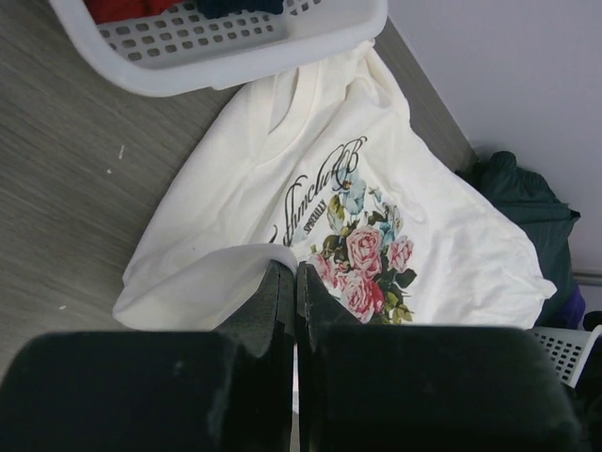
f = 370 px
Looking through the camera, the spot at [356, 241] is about 44 centimetres away.
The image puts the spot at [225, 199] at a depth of 33 centimetres.
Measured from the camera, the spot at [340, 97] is 40 centimetres away.
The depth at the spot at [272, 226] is 36 centimetres.
